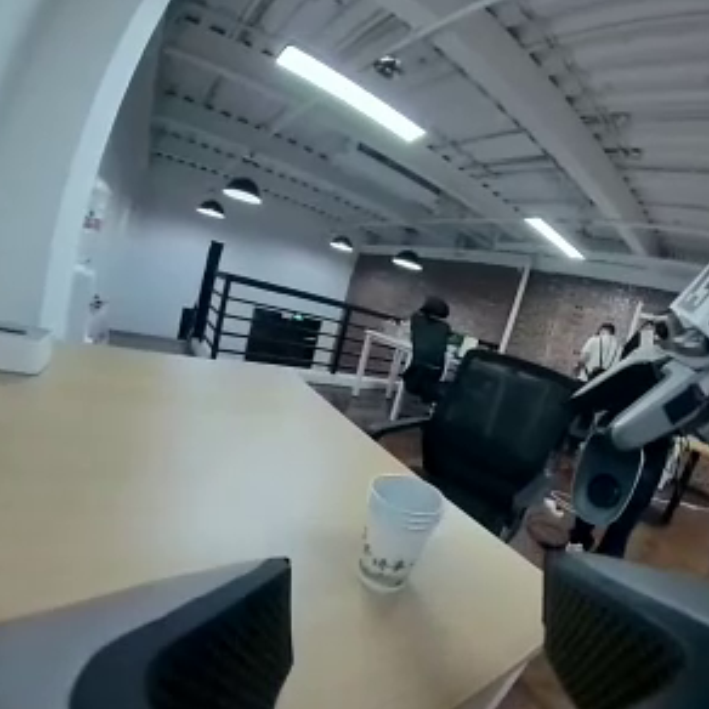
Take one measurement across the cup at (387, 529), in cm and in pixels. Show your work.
Physical size ≈ 6.3 cm
Opposite edges: (364, 526), (432, 535)
Size in the image = sqrt((432 - 364)^2 + (535 - 526)^2) = 69 px
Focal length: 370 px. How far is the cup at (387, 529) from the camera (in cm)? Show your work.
Depth = focal length * physical size / size in the image = 370 * 6.3 / 69 = 33.8 cm
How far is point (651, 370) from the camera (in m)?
0.33
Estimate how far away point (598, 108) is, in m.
2.24
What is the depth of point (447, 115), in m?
3.12
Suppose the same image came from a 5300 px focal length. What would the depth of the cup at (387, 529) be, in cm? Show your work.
Depth = focal length * physical size / size in the image = 5300 * 6.3 / 69 = 483.9 cm
